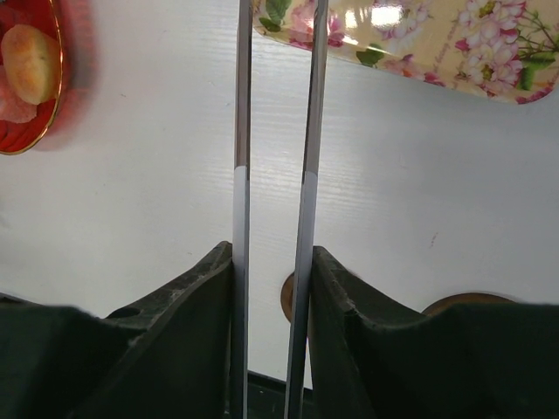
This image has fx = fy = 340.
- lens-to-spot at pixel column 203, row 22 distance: 27.4 centimeters.
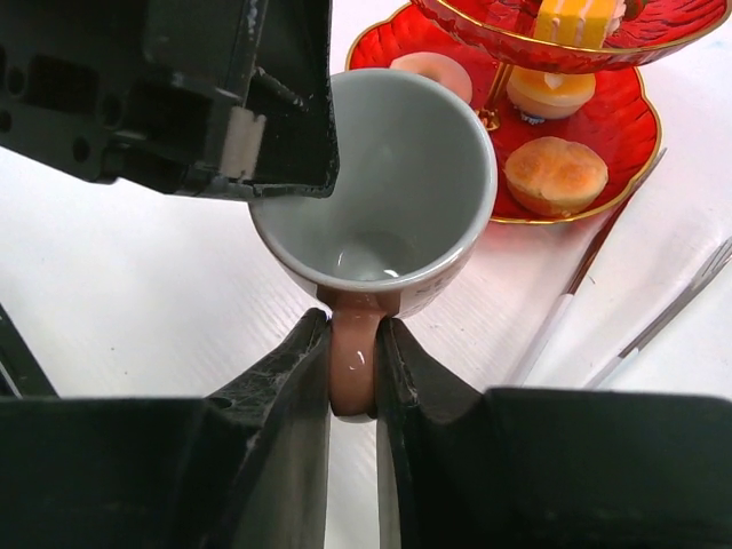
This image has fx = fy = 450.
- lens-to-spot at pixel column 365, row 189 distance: 16.3 centimeters.
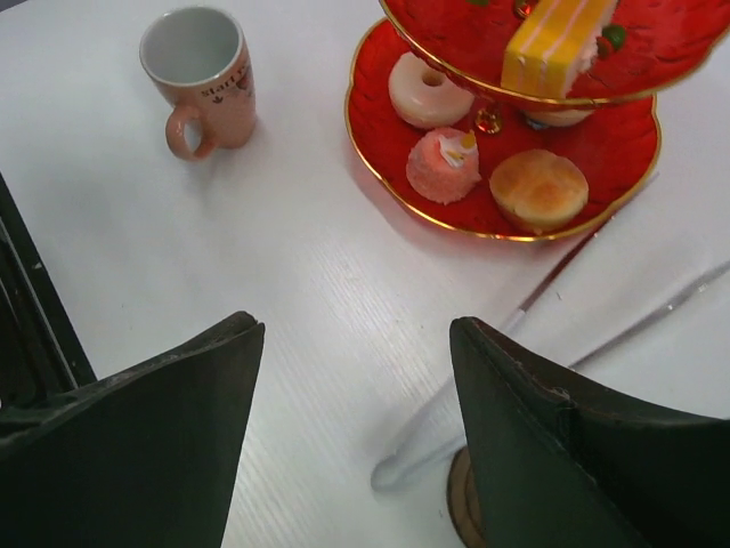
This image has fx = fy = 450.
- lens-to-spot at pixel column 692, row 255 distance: 33.0 centimeters.
